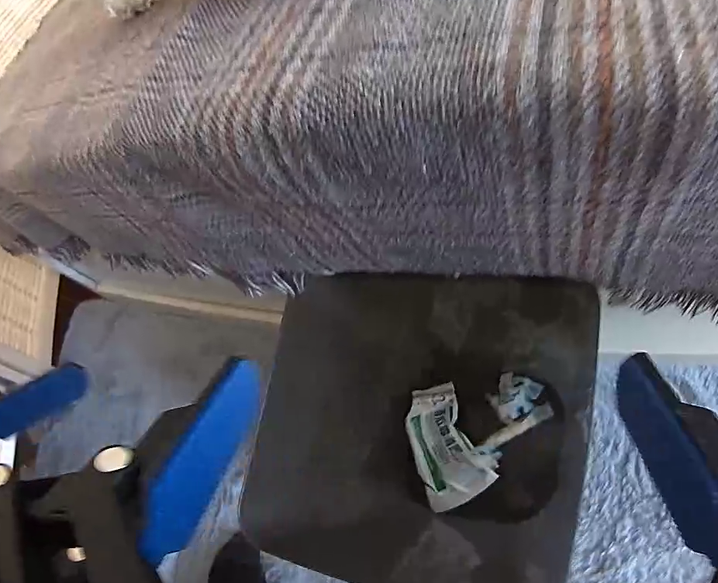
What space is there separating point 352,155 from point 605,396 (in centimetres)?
38.1

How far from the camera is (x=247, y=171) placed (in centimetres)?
17.1

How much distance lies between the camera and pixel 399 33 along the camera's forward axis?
137 mm

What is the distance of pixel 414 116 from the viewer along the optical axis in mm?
128

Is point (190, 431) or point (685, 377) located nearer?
point (190, 431)

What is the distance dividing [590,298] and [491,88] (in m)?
0.155

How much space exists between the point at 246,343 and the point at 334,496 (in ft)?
1.250

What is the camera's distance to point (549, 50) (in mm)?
110

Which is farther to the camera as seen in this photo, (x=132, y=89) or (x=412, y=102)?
(x=132, y=89)

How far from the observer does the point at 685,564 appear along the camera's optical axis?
1.038ft

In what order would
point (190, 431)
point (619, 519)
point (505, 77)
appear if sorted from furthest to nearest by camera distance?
1. point (619, 519)
2. point (505, 77)
3. point (190, 431)

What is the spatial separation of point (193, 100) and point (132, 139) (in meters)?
0.039

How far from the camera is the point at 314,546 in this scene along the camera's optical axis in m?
0.250

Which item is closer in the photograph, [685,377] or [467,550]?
[467,550]

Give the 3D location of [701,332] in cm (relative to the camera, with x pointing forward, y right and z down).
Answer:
(33.9, 29.5, 4.6)

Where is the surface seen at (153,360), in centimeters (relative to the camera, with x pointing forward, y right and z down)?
(68.0, -31.7, 11.1)

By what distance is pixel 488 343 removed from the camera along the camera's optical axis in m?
0.248

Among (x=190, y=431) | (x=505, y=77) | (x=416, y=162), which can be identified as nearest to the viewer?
(x=190, y=431)

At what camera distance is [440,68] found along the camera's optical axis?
123mm

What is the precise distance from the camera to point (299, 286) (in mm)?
308

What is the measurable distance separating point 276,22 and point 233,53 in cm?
2.2

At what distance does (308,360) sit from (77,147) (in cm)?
18.3

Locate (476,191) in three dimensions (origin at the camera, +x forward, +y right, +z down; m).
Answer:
(0.155, 0.039, -0.034)
